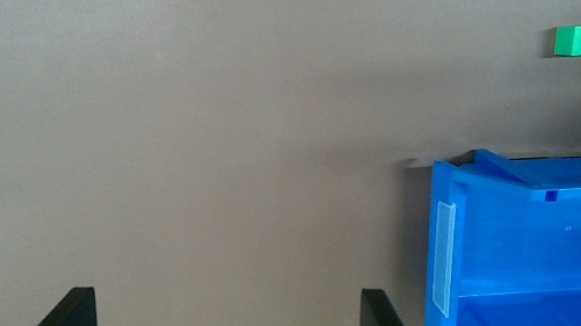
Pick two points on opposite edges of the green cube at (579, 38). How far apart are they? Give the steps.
Real span ~ 3.6 cm
Opposite edges: (579, 25), (580, 55)
Span in pixels = sqrt((580 - 579)**2 + (55 - 25)**2) = 30 px
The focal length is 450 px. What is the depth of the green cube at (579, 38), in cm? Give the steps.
Depth = focal length * real span / span in pixels = 450 * 3.6 / 30 = 54.0 cm
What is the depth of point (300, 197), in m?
0.611
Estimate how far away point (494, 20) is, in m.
0.555
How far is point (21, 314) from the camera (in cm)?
65.4
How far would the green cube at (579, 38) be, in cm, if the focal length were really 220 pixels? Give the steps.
Depth = focal length * real span / span in pixels = 220 * 3.6 / 30 = 26.4 cm
